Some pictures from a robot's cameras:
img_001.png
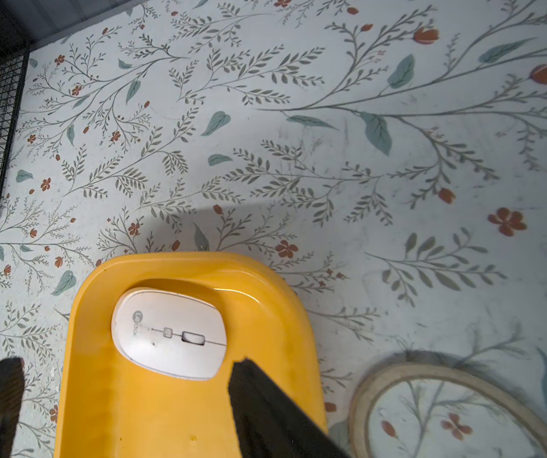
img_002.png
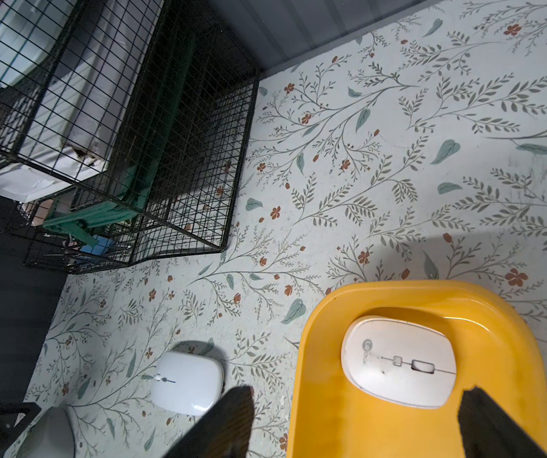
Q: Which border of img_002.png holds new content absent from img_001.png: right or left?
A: Left
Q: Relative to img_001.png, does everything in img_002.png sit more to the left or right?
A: Right
